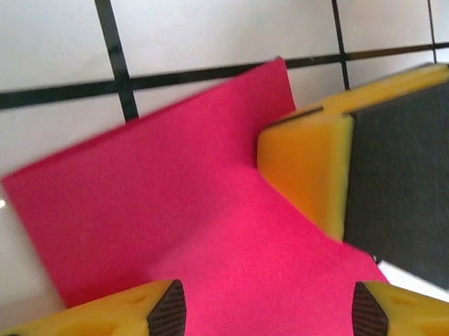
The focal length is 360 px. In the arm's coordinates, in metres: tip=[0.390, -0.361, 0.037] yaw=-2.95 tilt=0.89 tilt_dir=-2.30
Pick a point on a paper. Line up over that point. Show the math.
Paper: at (173, 218)
Going straight down, the gripper lands at: (209, 276)
Error right in the picture ≈ -0.013 m
Error up in the picture ≈ 0.019 m
Picture right, in the arm's axes = (cos(yaw), sin(yaw)) = (cos(-2.95), sin(-2.95)) = (-0.982, -0.190)
Picture up, in the arm's axes = (-sin(yaw), cos(yaw)) = (0.190, -0.982)
Move = error right · picture right + error up · picture up = -0.013 · (-0.982, -0.190) + 0.019 · (0.190, -0.982) = (0.016, -0.016) m
Goal = tip + move = (0.390, -0.361) + (0.016, -0.016) = (0.406, -0.377) m
Length of the move = √(0.016² + (-0.016)²) = 0.023 m
Lined up already (within 0.02 m)? 0.023 ≥ 0.02, so no
